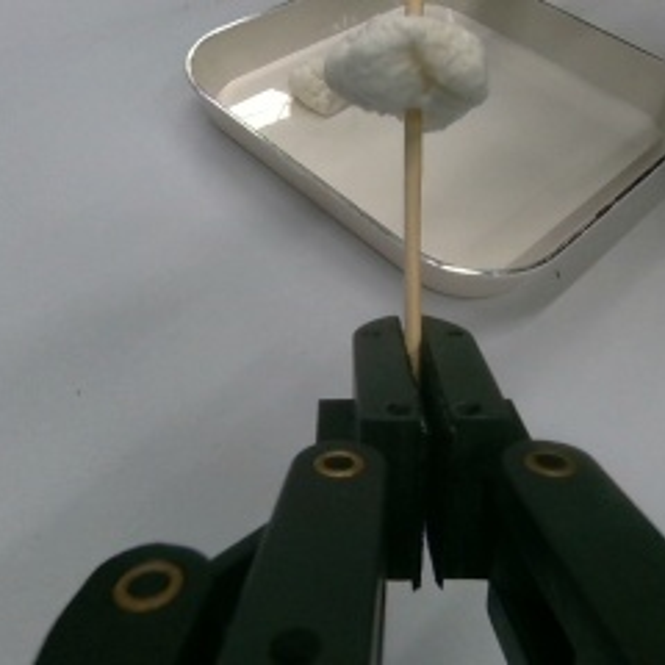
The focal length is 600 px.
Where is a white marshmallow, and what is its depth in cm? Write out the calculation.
Location: (405, 62)
Edges: (342, 43), (487, 92)
Size in pixels = √((487 - 342)² + (92 - 43)²) = 153 px
Physical size ≈ 2.4 cm
Distance = focal length × physical size / size in pixels = 600 × 2.4 / 153 = 9.4 cm
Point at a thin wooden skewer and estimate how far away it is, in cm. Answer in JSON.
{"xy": [414, 328], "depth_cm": 9.7}
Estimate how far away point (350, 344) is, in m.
0.168
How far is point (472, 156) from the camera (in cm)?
21.6
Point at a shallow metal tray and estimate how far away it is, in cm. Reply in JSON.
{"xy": [544, 167], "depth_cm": 21.5}
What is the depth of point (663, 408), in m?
0.162
